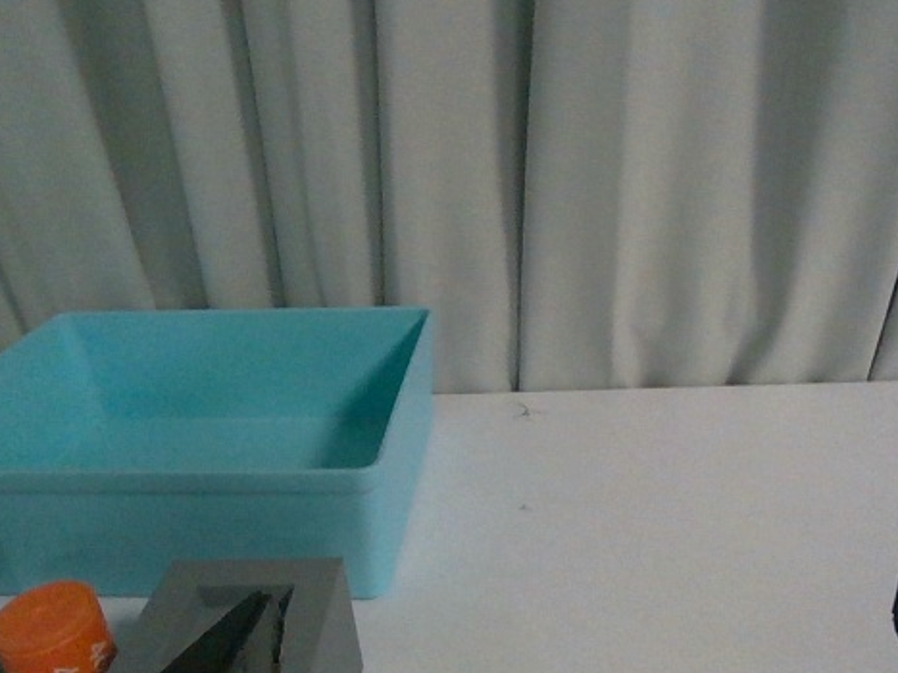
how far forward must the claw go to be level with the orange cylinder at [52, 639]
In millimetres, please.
175 millimetres
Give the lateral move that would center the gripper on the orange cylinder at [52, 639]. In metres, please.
0.211 metres to the left
